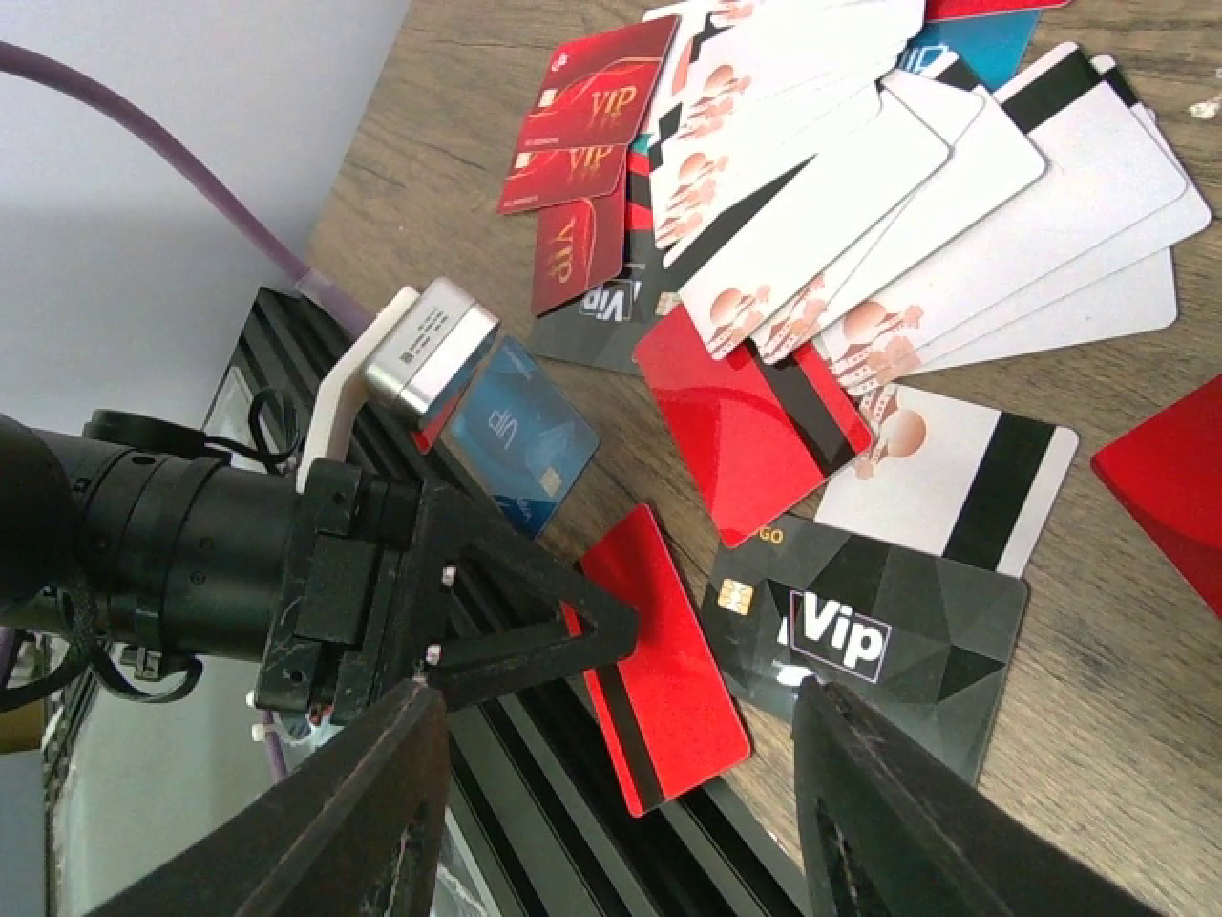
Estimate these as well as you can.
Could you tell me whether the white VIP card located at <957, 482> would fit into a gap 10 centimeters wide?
Yep
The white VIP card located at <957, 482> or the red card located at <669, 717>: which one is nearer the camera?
The white VIP card
